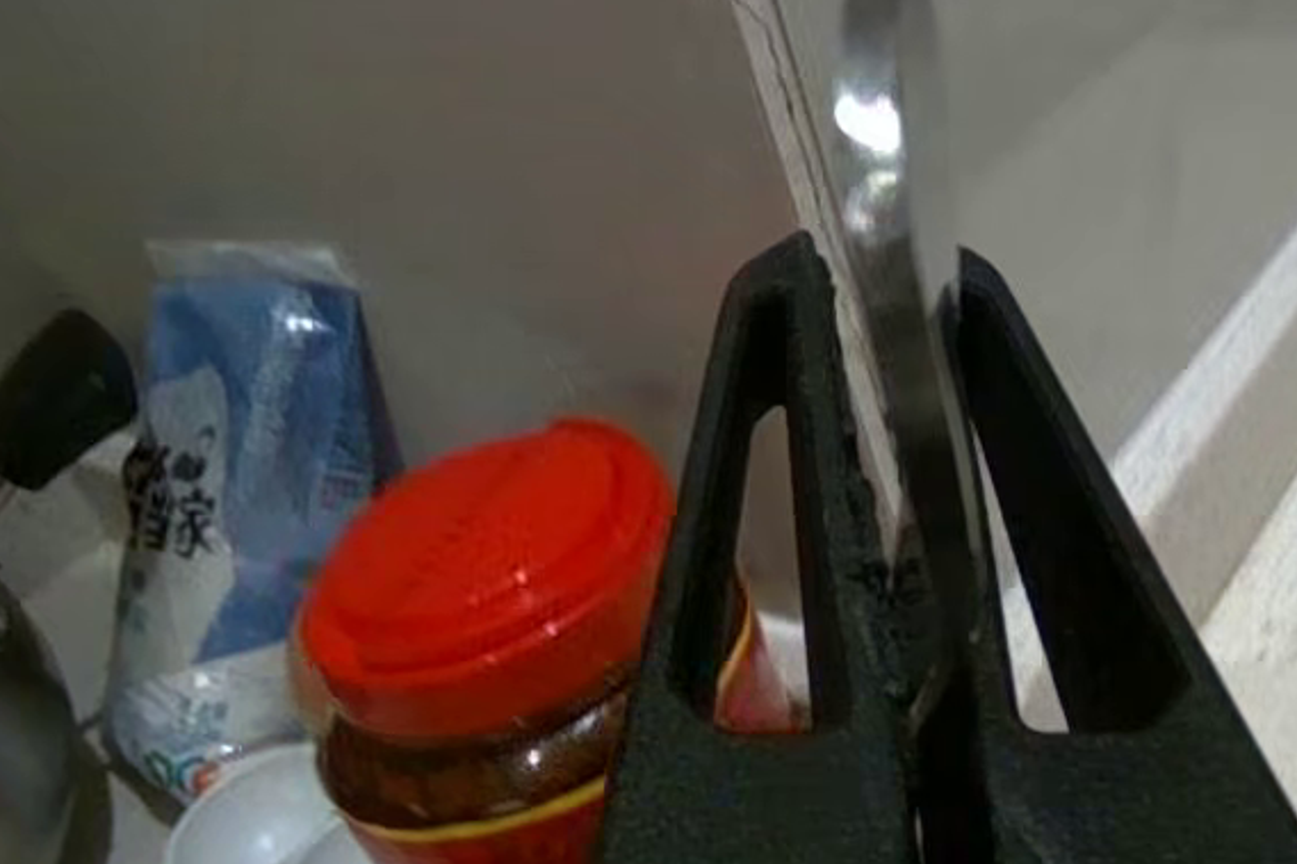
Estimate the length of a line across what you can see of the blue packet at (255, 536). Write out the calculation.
Actual span ≈ 14.3 cm
Endpoints: (230, 763), (289, 246)
Span in the image = √((289 - 230)² + (763 - 246)²) = 520 px
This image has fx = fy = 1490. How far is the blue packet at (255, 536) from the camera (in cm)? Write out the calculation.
Depth = focal length · actual span / span in the image = 1490 · 14.3 / 520 = 41.0 cm
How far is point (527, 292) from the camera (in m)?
0.342
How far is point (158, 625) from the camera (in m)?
0.416
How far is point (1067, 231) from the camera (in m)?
0.338
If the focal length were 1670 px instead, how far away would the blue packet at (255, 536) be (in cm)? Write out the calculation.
Depth = focal length · actual span / span in the image = 1670 · 14.3 / 520 = 45.9 cm
